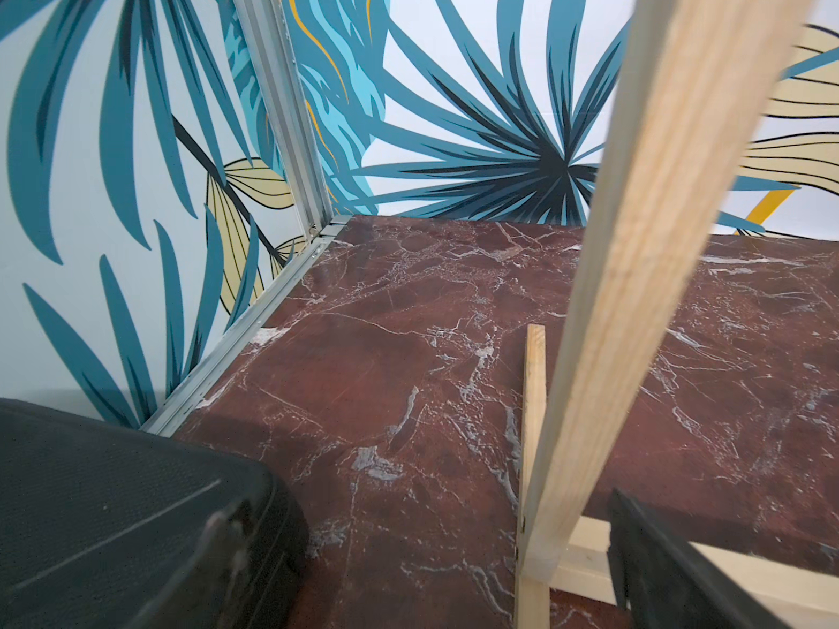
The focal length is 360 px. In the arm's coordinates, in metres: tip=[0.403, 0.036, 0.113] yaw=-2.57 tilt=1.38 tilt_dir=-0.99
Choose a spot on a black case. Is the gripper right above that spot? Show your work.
Black case: pixel (85, 523)
Where the gripper would land: (439, 626)
Offset right in the picture ≈ -0.135 m
Offset up in the picture ≈ 0.016 m
Picture right, in the arm's axes = (cos(yaw), sin(yaw)) = (cos(-2.57), sin(-2.57)) = (-0.841, -0.541)
Picture up, in the arm's axes = (-sin(yaw), cos(yaw)) = (0.541, -0.841)
Move = offset right * picture right + offset up * picture up = -0.135 * (-0.841, -0.541) + 0.016 * (0.541, -0.841) = (0.122, 0.060) m
New position = tip + move = (0.403, 0.036) + (0.122, 0.060) = (0.525, 0.096) m
Length of the move = sqrt(0.122^2 + 0.060^2) = 0.136 m
Lined up (within 0.02 m)? 0.136 >= 0.02, so no
